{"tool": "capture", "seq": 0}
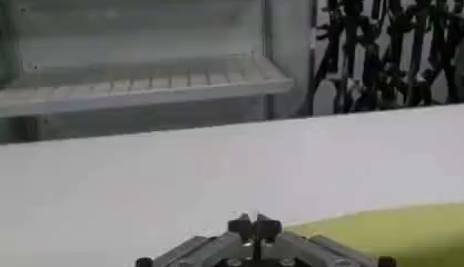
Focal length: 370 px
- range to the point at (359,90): 1.18 metres.
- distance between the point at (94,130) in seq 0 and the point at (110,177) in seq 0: 0.96 metres.
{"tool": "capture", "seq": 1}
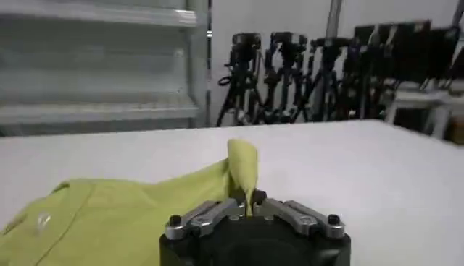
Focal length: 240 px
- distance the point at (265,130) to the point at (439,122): 1.47 metres.
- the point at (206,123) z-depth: 0.95 metres.
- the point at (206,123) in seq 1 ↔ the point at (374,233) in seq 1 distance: 0.75 metres.
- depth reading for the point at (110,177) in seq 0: 0.47 metres.
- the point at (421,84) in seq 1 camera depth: 1.53 metres.
